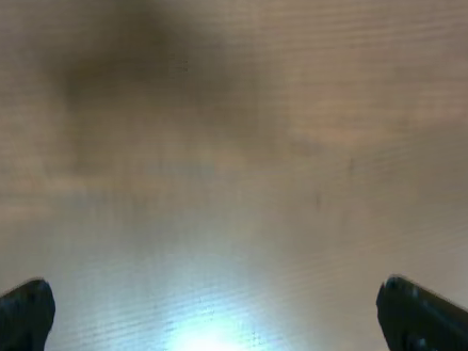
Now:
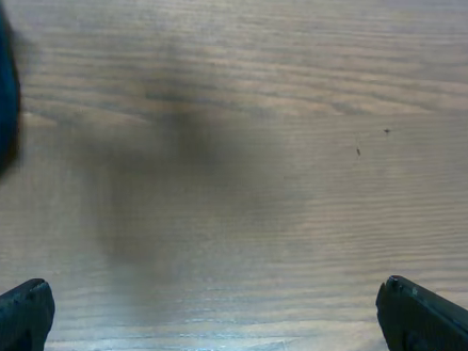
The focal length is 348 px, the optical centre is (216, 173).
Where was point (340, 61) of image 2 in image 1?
[294, 79]
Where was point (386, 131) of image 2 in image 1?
[350, 166]
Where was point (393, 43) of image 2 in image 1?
[360, 42]
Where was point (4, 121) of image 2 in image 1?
out of view
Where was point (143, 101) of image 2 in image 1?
[46, 180]
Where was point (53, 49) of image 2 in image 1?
out of view
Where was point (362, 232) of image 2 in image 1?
[323, 293]
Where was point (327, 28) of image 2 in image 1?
[277, 32]
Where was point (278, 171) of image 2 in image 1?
[225, 241]
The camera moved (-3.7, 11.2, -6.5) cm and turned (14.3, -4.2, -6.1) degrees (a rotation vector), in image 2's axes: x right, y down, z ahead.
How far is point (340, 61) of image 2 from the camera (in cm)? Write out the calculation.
In image 1: (294, 79)
Lens distortion: small
Corrected for the turn = (294, 79) rotated by (-14.3, 4.2, 6.1) degrees = (323, 177)
Disparity in y = 177 − 61 = 116 px
Pixels from centre = 177 − 173 = 4 px
Depth = (focal length × move down − pixels from centre × move ahead) / disparity = (348 × 11.2 − 4 × (-6.5)) / 116 = (3897.6 − (-26)) / 116 = 3923.6 / 116 = 33.8 cm
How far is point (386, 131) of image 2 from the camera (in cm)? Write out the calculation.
In image 1: (350, 166)
Lens distortion: small
Corrected for the turn = (350, 166) rotated by (-14.3, 4.2, 6.1) degrees = (380, 272)
Disparity in y = 272 − 131 = 141 px
Pixels from centre = 272 − 173 = 99 px
Depth = (focal length × move down − pixels from centre × move ahead) / disparity = (348 × 11.2 − 99 × (-6.5)) / 141 = (3897.6 − (-643.5)) / 141 = 4541.1 / 141 = 32.2 cm
